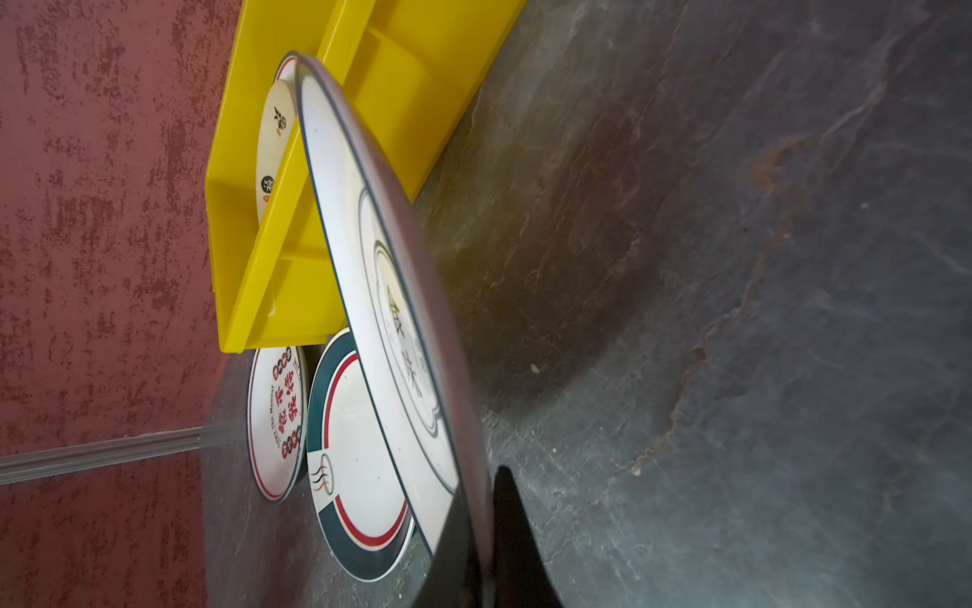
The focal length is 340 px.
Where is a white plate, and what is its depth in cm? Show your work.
Position in the image: (356, 488)
Edge pixels: (316, 370), (384, 576)
Apparent span = √((384 - 316)² + (576 - 370)²) = 217 px
Physical span ≈ 17.7 cm
Distance from the camera = focal length × physical span / apparent span = 340 × 17.7 / 217 = 27.7 cm
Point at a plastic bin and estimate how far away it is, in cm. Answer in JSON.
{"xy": [406, 53], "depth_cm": 18.7}
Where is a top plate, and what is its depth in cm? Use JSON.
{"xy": [349, 199], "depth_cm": 15.5}
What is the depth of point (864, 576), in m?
0.10
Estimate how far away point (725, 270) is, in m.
0.13
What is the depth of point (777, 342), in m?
0.12
